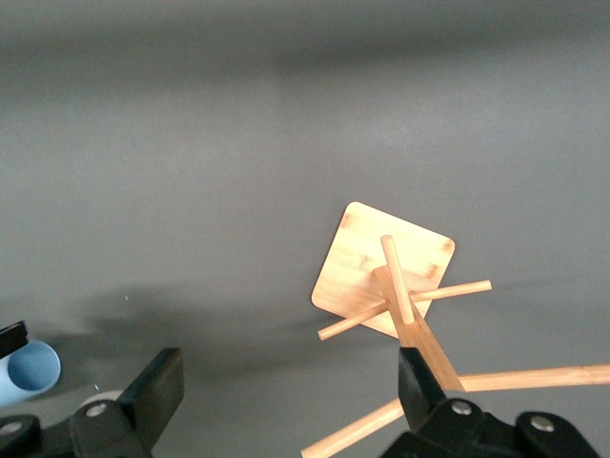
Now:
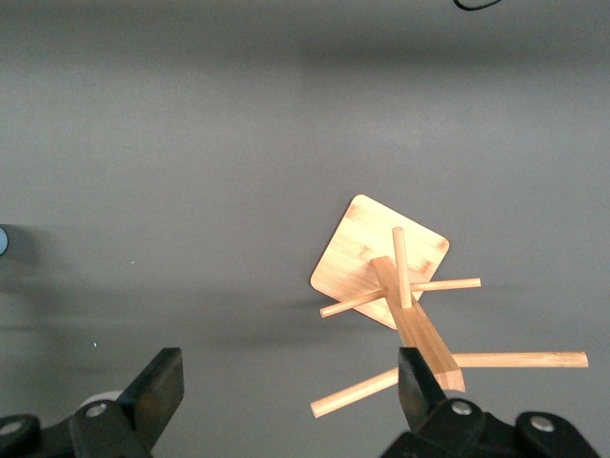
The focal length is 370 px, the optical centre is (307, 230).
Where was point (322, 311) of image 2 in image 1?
[321, 333]
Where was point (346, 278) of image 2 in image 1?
[349, 292]
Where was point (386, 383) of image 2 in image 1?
[386, 418]
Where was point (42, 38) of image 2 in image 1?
[14, 79]
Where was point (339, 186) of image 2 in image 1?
[331, 195]
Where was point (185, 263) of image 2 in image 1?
[179, 293]
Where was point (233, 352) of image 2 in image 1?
[238, 381]
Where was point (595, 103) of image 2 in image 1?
[595, 76]
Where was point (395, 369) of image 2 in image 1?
[395, 401]
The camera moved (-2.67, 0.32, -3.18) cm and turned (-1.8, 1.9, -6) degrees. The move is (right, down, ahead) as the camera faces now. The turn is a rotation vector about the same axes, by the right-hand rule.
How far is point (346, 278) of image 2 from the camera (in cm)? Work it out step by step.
Same point in image 1: (349, 292)
Lens distortion: small
With the camera's turn undone = (349, 292) rotated by (1.8, -1.9, 6) degrees = (330, 283)
Shift in x = 330 - 346 = -16 px
Pixels from centre = 330 - 307 = 23 px
Depth = (focal length * move right - pixels from centre * move ahead) / shift = (370 * (-2.67) - 23 * (-3.18)) / (-16) = (-987.9 - (-73.14)) / (-16) = -914.76 / (-16) = 57.2 cm
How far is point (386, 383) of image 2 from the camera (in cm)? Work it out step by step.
Same point in image 1: (386, 418)
Lens distortion: small
With the camera's turn undone = (386, 418) rotated by (1.8, -1.9, 6) degrees = (353, 409)
Shift in x = 353 - 386 = -33 px
Pixels from centre = 353 - 307 = 46 px
Depth = (focal length * move right - pixels from centre * move ahead) / shift = (370 * (-2.67) - 46 * (-3.18)) / (-33) = (-987.9 - (-146.28)) / (-33) = -841.62 / (-33) = 25.5 cm
